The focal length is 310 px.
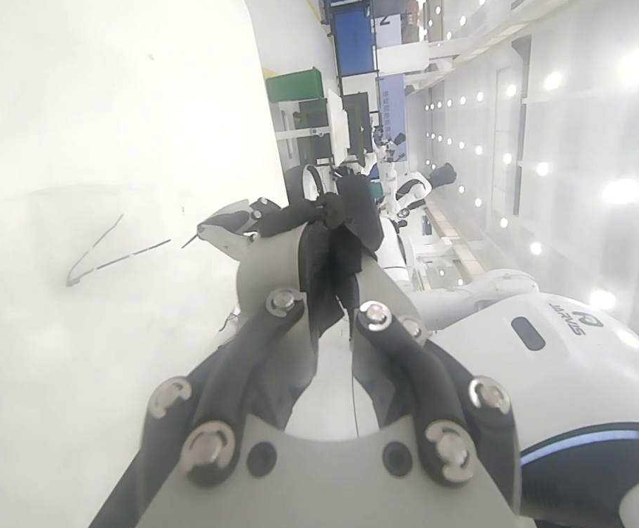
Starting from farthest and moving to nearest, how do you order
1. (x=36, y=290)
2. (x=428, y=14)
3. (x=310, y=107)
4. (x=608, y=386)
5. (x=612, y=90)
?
(x=428, y=14), (x=612, y=90), (x=310, y=107), (x=608, y=386), (x=36, y=290)

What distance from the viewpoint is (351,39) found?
4909 millimetres

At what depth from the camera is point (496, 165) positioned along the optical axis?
591.2cm

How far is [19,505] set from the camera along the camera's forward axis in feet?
0.894

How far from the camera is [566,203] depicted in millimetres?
4740

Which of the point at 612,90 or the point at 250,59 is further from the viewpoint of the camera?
the point at 612,90

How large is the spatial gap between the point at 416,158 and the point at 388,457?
22.307 ft

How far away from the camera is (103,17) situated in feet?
1.117

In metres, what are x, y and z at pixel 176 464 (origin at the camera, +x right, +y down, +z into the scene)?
(-0.028, 0.039, 0.068)

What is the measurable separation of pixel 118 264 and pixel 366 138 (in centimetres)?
314.2

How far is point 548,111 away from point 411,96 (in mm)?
2380

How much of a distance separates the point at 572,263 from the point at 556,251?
31.6 cm

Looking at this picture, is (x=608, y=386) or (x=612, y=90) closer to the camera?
(x=608, y=386)

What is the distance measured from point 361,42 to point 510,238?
444.9 centimetres

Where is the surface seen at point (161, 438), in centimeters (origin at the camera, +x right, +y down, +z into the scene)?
(-3.2, 3.5, 7.1)

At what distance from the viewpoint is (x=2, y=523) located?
0.860 ft

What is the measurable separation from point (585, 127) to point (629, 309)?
2.646 meters

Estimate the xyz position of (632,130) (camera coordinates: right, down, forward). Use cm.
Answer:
(406.1, -173.7, 367.9)

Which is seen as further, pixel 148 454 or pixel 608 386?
pixel 608 386

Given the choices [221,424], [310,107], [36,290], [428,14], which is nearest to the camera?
[221,424]

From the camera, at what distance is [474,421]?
0.069 m

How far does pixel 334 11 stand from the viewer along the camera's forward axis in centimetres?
469.2

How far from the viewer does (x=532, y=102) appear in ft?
16.379
